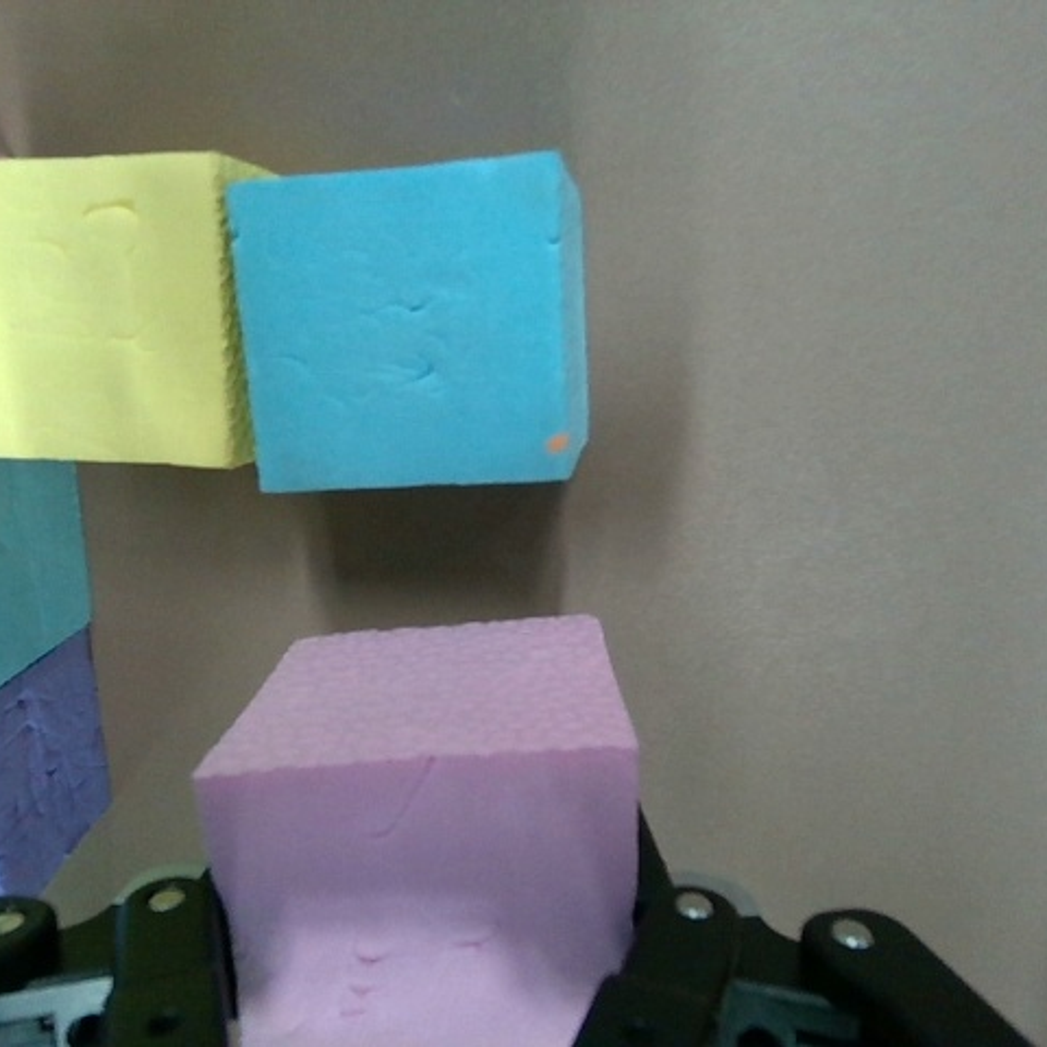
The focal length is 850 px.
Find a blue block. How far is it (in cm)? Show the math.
Pixel: (408, 295)
Edges: (400, 169), (430, 483)
Size in the image = sqrt((430 - 400)^2 + (483 - 169)^2) = 315 px
Actual size: about 5.6 cm
Depth = focal length * actual size / size in the image = 850 * 5.6 / 315 = 15.1 cm
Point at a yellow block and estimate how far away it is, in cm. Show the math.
Pixel: (79, 271)
Edges: (97, 158), (97, 459)
Size in the image = 459 - 158 = 301 px
Actual size: about 5.7 cm
Depth = focal length * actual size / size in the image = 850 * 5.7 / 301 = 16.1 cm
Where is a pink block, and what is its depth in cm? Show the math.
Pixel: (419, 797)
Edges: (206, 832), (635, 832)
Size in the image = 635 - 206 = 429 px
Actual size: about 5.7 cm
Depth = focal length * actual size / size in the image = 850 * 5.7 / 429 = 11.3 cm
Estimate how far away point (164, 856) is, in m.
0.266
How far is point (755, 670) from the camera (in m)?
0.224
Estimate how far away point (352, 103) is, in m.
0.202
